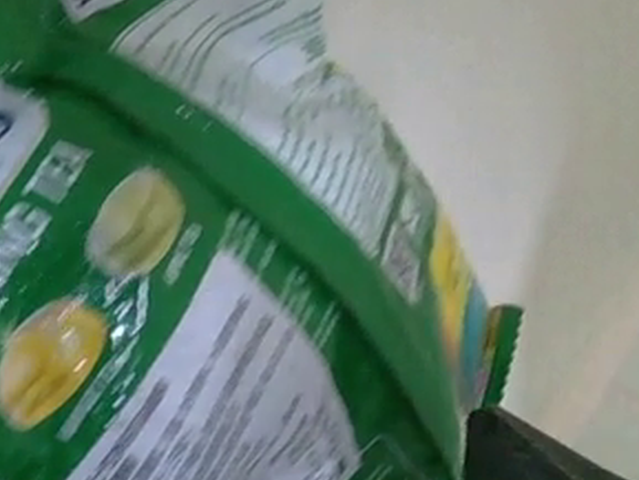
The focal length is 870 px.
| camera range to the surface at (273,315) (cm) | 10 |
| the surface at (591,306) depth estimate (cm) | 31 |
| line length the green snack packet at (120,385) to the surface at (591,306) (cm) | 24 |
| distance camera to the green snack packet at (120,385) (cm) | 9 |
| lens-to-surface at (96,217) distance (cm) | 10 |
